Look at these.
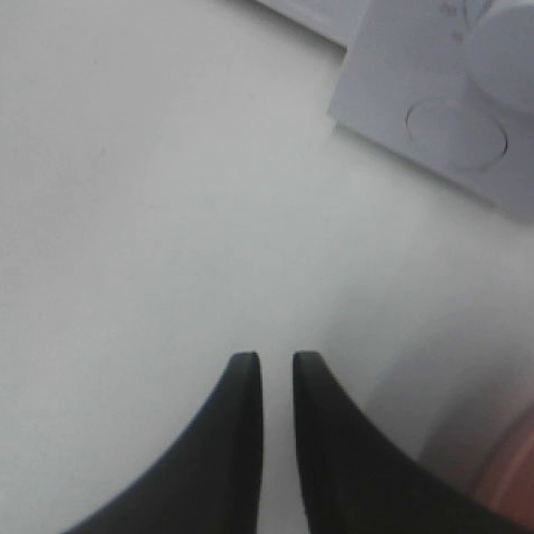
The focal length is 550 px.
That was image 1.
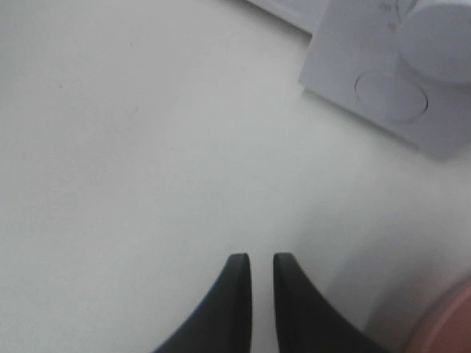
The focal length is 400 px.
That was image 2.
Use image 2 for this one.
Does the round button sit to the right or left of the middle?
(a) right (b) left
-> a
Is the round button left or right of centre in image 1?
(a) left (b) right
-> b
